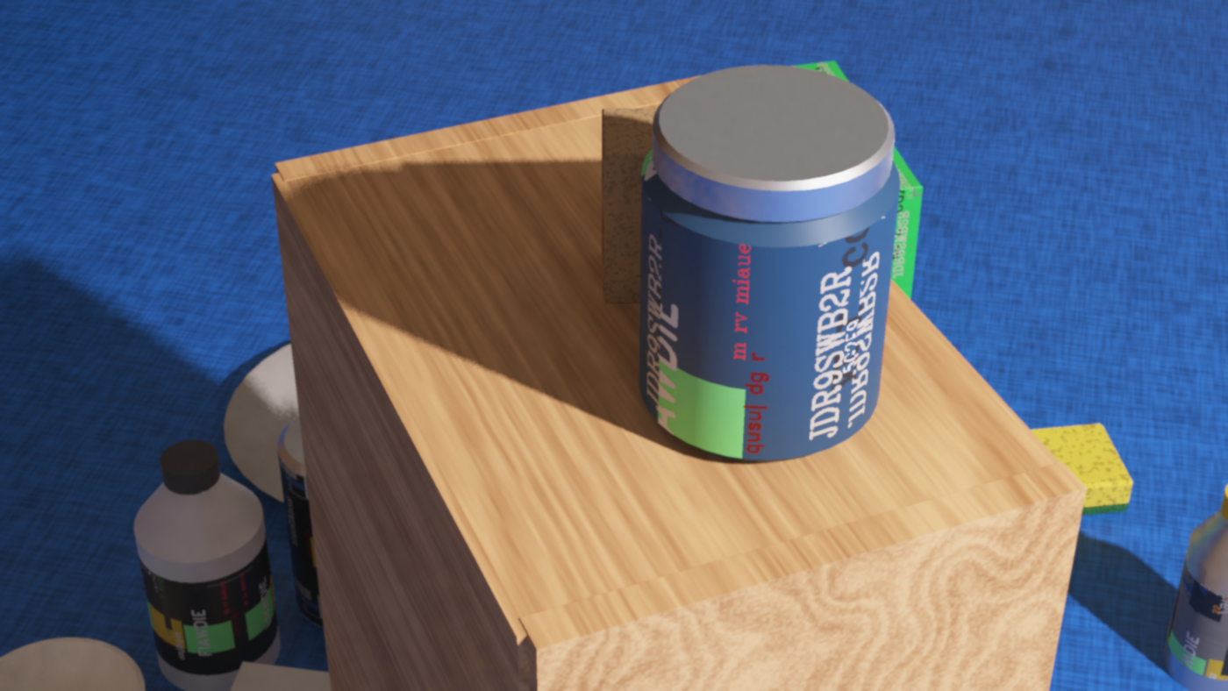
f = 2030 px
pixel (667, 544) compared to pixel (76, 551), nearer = pixel (667, 544)
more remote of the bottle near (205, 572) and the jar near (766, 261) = bottle
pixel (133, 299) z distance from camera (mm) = 1432
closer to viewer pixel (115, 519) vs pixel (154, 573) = pixel (154, 573)
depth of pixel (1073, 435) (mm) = 1273
